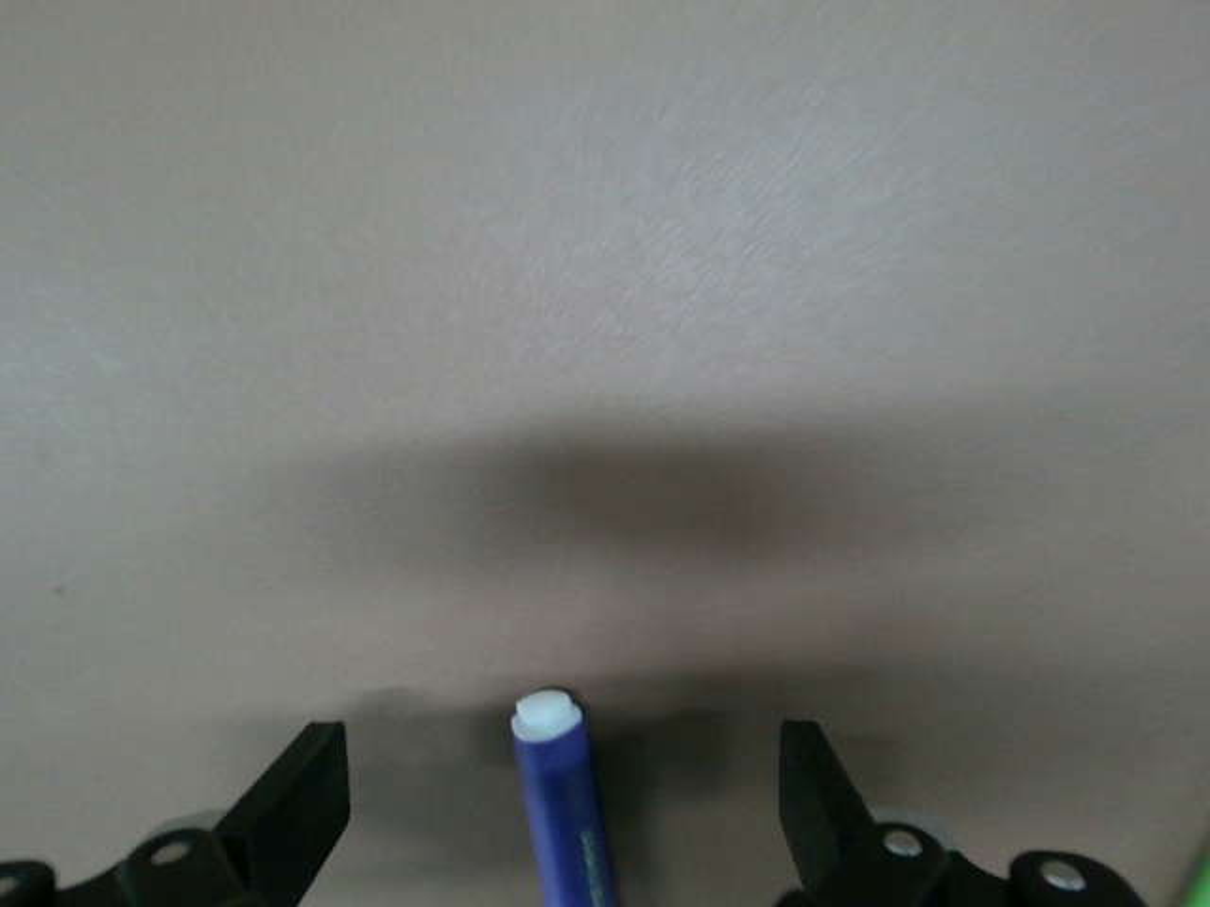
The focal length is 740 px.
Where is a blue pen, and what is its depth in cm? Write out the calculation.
Pixel: (549, 722)
Endpoints: (526, 807), (597, 795)
Size in the image = √((597 - 526)² + (807 - 795)²) = 72 px
Real size ≈ 1.5 cm
Distance from the camera = focal length · real size / size in the image = 740 · 1.5 / 72 = 15.4 cm
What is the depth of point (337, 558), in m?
0.158
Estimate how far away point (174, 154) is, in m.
0.149
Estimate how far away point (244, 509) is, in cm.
15.9
